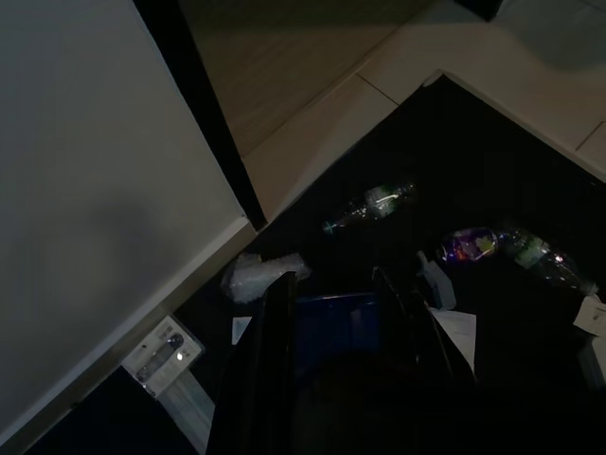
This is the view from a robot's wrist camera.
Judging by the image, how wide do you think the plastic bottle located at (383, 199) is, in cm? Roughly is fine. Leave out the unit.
5
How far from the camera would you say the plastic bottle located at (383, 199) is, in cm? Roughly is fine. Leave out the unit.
70
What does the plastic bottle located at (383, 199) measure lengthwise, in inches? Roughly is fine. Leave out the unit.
7
